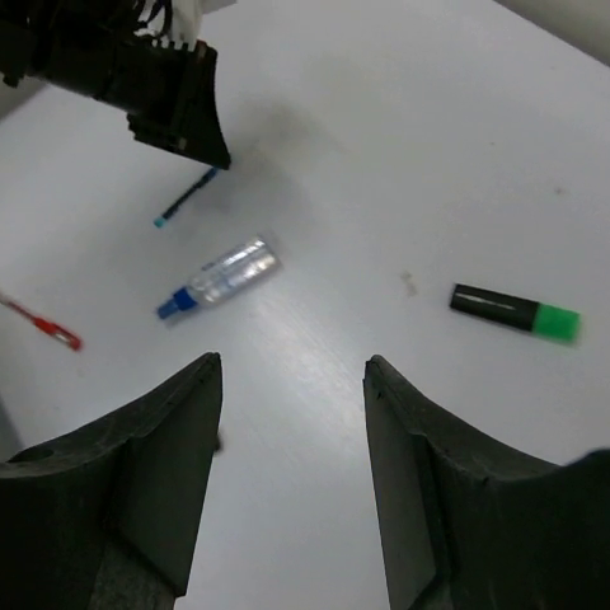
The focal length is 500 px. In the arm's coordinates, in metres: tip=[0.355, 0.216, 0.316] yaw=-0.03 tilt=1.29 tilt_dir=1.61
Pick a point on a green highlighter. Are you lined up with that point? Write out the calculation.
Green highlighter: pixel (538, 318)
Where the gripper would land, going straight down: (380, 464)
Gap right in the picture: about 0.138 m
Gap up in the picture: about 0.113 m
Picture right, in the arm's axes = (cos(yaw), sin(yaw)) = (cos(-0.03), sin(-0.03)) = (1.000, -0.030)
Picture up, in the arm's axes = (-sin(yaw), cos(yaw)) = (0.030, 1.000)
Move = gap right * picture right + gap up * picture up = 0.138 * (1.000, -0.030) + 0.113 * (0.030, 1.000) = (0.141, 0.109) m
Goal = tip + move = (0.355, 0.216) + (0.141, 0.109) = (0.496, 0.325) m
Distance to move = sqrt(0.141^2 + 0.109^2) = 0.178 m
Lined up (within 0.02 m)? 0.178 >= 0.02, so no
